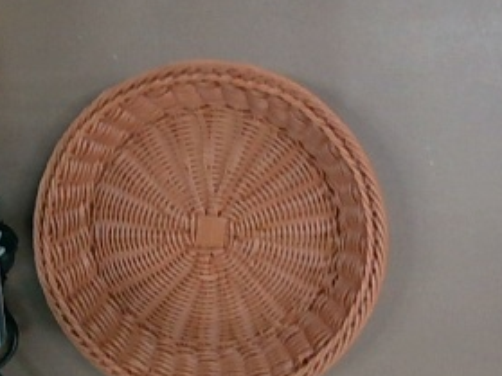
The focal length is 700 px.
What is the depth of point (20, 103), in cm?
62.2
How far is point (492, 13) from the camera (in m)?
0.59
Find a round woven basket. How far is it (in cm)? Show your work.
Location: (211, 214)
Opposite edges: (35, 235), (385, 235)
Apparent size = 385 - 35 = 350 px
Physical size: about 28.9 cm
Distance = focal length * physical size / apparent size = 700 * 28.9 / 350 = 57.8 cm
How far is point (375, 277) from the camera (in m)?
0.57
